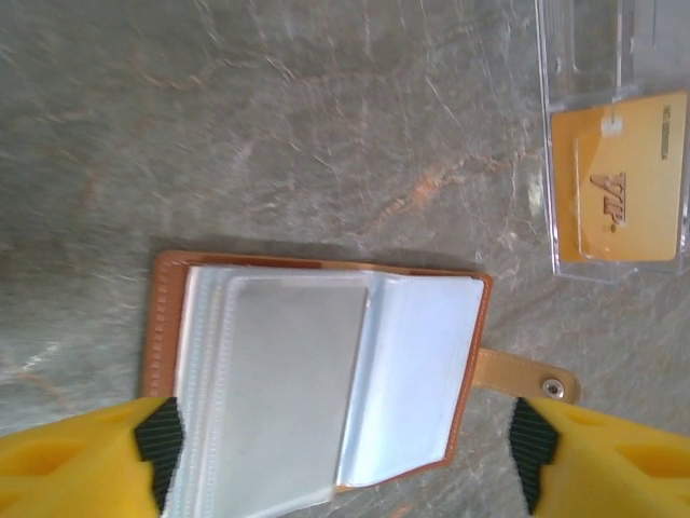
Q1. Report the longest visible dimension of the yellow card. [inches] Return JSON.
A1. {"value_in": 3.3}

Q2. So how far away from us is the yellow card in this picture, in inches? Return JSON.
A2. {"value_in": 8.3}

